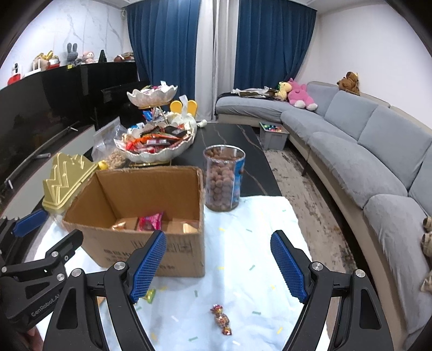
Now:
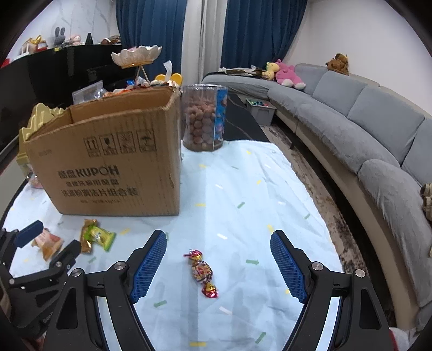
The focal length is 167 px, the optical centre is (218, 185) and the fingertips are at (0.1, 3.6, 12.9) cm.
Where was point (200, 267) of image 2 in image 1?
[221, 318]
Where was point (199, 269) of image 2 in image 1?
[220, 319]
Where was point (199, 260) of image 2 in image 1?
[221, 313]
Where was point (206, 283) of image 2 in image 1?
[225, 327]
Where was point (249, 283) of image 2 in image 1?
[253, 326]
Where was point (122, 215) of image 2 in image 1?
[159, 275]
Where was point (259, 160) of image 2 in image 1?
[270, 221]
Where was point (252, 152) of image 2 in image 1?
[264, 212]
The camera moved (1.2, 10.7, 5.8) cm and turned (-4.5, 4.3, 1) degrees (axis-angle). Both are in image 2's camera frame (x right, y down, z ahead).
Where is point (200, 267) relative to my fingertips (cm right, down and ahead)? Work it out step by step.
In image 1: (221, 318)
Lens distortion: too large to triangulate
Depth: about 16.1 cm
Right of the camera: about -1.9 cm
Down from the camera: about 8.6 cm
From the fingertips = (right, down, depth) - fingertips = (-1.9, 8.6, 16.1) - (0.1, 3.6, 12.9) = (-2.0, 5.0, 3.2) cm
Between the fingers? no
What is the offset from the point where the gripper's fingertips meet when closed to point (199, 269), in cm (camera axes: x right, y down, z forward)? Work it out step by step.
In image 1: (220, 319)
Lens distortion: too large to triangulate
Depth: about 16.0 cm
Right of the camera: about -2.0 cm
Down from the camera: about 8.8 cm
From the fingertips = (right, down, depth) - fingertips = (-2.0, 8.8, 16.0) - (0.1, 3.6, 12.9) = (-2.1, 5.2, 3.1) cm
Between the fingers? no
